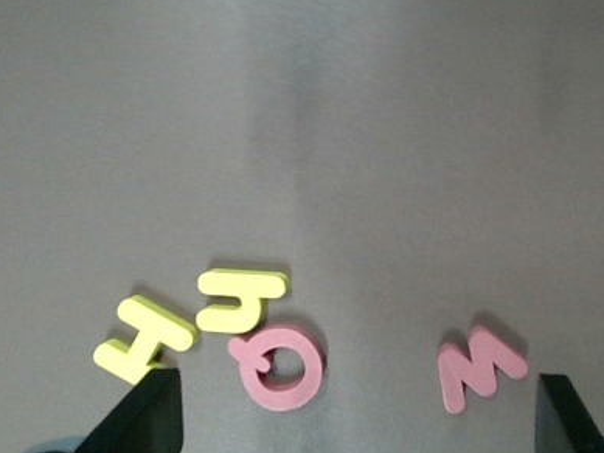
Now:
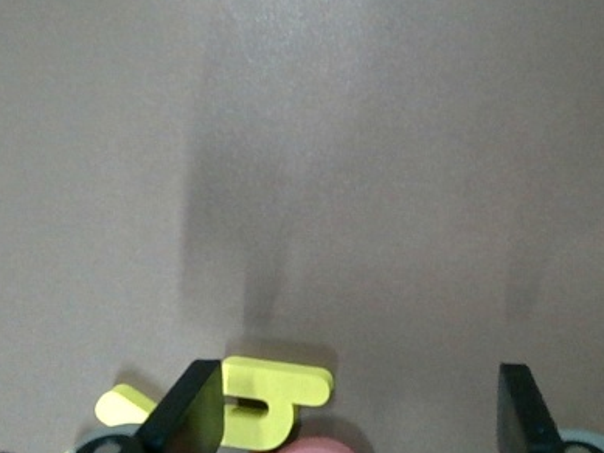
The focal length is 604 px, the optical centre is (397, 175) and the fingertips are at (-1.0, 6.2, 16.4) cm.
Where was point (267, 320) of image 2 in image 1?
[240, 241]
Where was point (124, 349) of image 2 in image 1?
[135, 270]
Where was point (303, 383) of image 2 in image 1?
[266, 283]
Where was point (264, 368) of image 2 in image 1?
[237, 274]
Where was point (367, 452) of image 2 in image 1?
[318, 329]
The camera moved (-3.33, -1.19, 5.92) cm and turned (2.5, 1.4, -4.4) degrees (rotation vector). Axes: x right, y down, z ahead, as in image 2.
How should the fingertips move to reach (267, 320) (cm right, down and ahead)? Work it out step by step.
Same point in image 1: (240, 241)
Lens distortion: small
Corrected for the turn = (240, 241) rotated by (-2.5, -1.4, 4.4) degrees = (218, 255)
Disparity in y = 255 − 320 = -65 px
Pixels from centre = 255 − 175 = 80 px
Depth = (focal length × move down − pixels from centre × move ahead) / disparity = (604 × (-1.19) − 80 × 5.92) / (-65) = (-718.76 − 473.6) / (-65) = -1192.36 / (-65) = 18.3 cm
Right of the camera = (x − centre x) × depth / focal length = (267 − 397) × 18.3 / 604 = -3.9 cm
Down from the camera = (y − centre y) × depth / focal length = (320 − 175) × 18.3 / 604 = 4.4 cm
From the fingertips = (right, down, depth) − fingertips = (-3.9, 4.4, 18.3) − (-1.0, 6.2, 16.4) = (-2.9, -1.8, 1.9) cm
Between the fingers? no
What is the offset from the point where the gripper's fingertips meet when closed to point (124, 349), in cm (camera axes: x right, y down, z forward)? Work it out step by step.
Same point in image 1: (135, 270)
Lens distortion: small
Corrected for the turn = (135, 270) rotated by (-2.5, -1.4, 4.4) degrees = (108, 277)
Disparity in y = 277 − 349 = -72 px
Pixels from centre = 277 − 175 = 102 px
Depth = (focal length × move down − pixels from centre × move ahead) / disparity = (604 × (-1.19) − 102 × 5.92) / (-72) = (-718.76 − 603.84) / (-72) = -1322.6 / (-72) = 18.4 cm
Right of the camera = (x − centre x) × depth / focal length = (124 − 397) × 18.4 / 604 = -8.3 cm
Down from the camera = (y − centre y) × depth / focal length = (349 − 175) × 18.4 / 604 = 5.3 cm
From the fingertips = (right, down, depth) − fingertips = (-8.3, 5.3, 18.4) − (-1.0, 6.2, 16.4) = (-7.3, -0.9, 2.0) cm
Between the fingers? no
